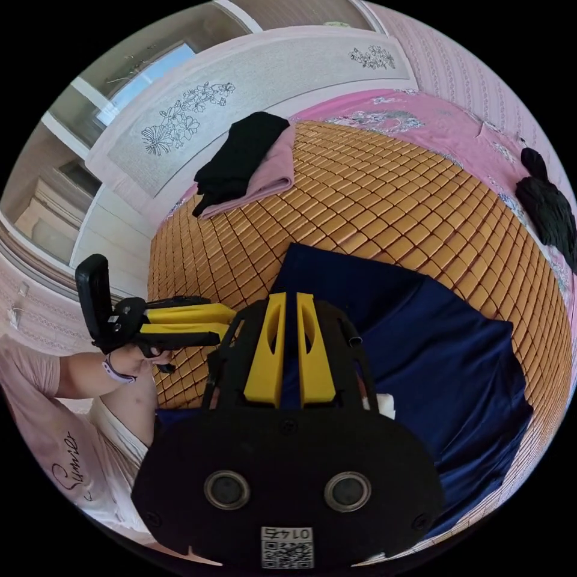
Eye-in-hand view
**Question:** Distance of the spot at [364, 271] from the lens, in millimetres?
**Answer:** 161

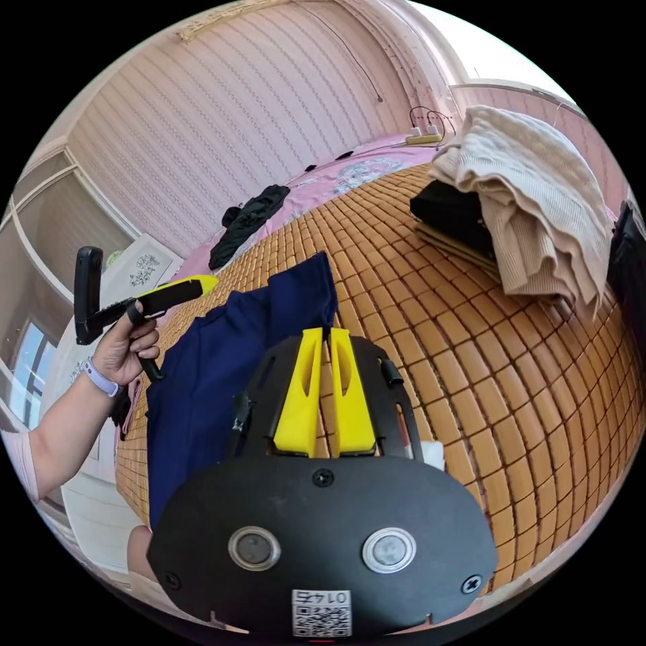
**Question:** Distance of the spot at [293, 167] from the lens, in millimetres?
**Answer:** 1015

